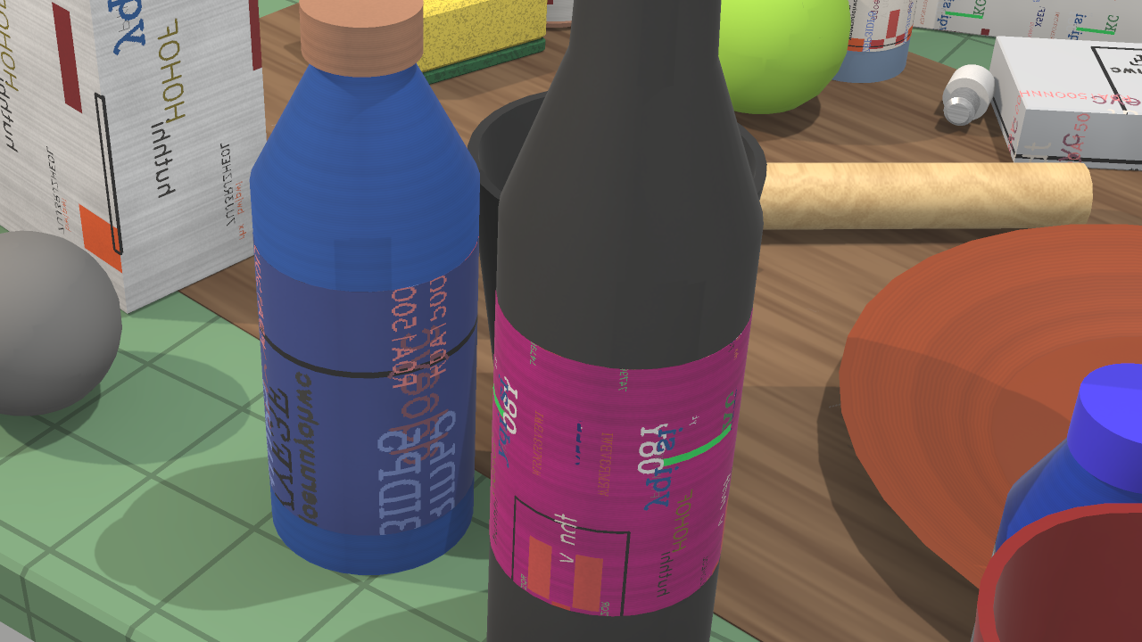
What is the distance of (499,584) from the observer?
0.44m

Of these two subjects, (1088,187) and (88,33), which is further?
(1088,187)

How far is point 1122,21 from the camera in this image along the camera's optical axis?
0.78 m

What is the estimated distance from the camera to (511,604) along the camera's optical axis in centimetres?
43.8

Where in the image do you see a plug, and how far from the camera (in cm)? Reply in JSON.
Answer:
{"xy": [968, 94], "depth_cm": 71.5}

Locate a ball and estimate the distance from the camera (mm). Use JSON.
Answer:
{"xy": [53, 323], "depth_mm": 509}

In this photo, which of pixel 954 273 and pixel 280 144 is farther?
pixel 954 273

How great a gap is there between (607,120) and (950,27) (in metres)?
0.48

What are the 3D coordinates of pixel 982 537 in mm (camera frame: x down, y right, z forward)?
(62, 117, 494)

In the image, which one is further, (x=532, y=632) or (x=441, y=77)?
(x=441, y=77)

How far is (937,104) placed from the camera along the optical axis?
74.2cm

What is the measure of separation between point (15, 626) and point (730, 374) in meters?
0.23

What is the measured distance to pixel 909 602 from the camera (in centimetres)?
49.0

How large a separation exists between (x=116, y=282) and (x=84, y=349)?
0.07m

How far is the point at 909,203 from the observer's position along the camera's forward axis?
0.64 meters

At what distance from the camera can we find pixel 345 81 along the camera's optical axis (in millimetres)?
420

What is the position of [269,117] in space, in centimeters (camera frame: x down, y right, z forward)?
(-8.3, -12.2, 70.5)

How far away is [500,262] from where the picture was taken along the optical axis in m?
0.39

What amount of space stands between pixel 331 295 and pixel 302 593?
0.10 m
